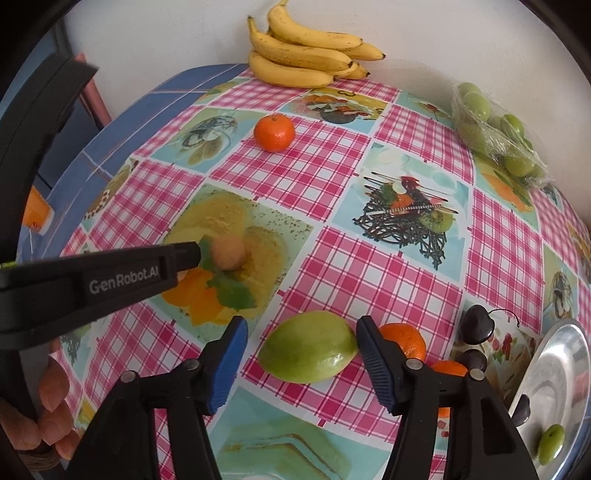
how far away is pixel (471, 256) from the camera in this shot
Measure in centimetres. It's 15.4 centimetres away.
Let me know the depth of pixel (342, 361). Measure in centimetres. 10.2 centimetres or so.
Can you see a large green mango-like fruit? yep
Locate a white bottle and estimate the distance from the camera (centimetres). This image doesn't seem to have a white bottle in it.
